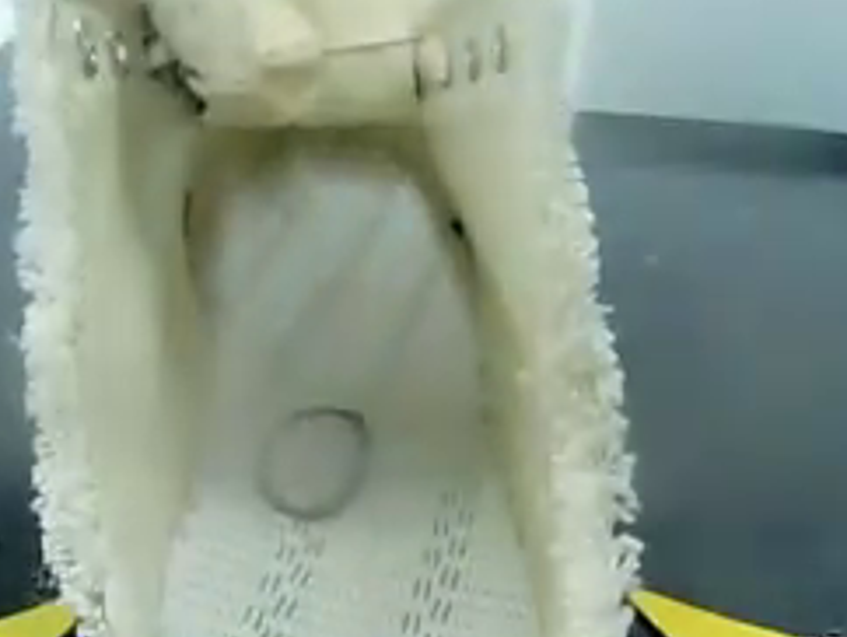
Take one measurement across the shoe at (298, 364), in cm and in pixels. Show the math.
Real size ≈ 7.3 cm
Endpoints: (29, 396), (607, 329)
Size in pixels = sqrt((607 - 29)^2 + (396 - 329)^2) = 582 px
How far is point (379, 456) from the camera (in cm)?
13.9
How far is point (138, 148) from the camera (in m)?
0.12
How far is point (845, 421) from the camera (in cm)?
17.5
